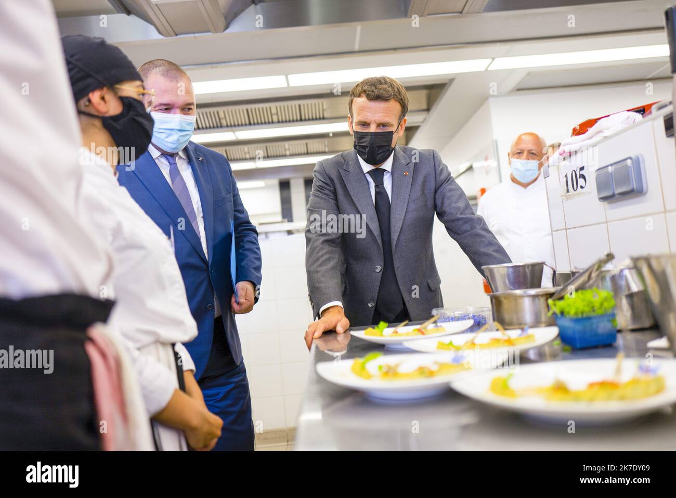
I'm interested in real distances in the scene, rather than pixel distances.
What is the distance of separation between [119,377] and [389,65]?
11.9 feet

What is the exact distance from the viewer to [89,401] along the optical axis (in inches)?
23.8

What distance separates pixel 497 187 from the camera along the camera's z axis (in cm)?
368

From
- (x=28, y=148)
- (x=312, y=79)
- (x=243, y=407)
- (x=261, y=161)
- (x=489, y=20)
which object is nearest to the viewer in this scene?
(x=28, y=148)

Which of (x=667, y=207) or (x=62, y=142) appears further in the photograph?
(x=667, y=207)

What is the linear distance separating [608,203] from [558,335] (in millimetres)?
488

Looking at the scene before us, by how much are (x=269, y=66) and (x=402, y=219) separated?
8.02ft

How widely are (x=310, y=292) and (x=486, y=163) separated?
387 cm

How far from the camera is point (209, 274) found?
1520 mm

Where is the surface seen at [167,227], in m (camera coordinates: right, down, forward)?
(-0.51, -0.06, 1.44)

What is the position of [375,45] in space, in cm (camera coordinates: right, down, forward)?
(27, -147, 351)

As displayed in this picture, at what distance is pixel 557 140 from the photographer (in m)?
4.74

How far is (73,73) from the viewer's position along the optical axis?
2.39 ft

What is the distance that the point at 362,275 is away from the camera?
5.74ft

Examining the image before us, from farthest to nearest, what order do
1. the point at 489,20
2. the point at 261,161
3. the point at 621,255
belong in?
1. the point at 261,161
2. the point at 489,20
3. the point at 621,255

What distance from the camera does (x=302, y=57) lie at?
11.8 feet

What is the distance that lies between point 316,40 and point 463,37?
105cm

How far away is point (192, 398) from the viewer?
859 mm

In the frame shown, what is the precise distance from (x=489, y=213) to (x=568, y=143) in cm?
213

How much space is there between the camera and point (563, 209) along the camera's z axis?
4.85ft

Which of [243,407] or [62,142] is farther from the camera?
[243,407]

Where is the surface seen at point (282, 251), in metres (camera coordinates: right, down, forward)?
(-0.41, 0.02, 3.58)

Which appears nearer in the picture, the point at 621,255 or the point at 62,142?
the point at 62,142
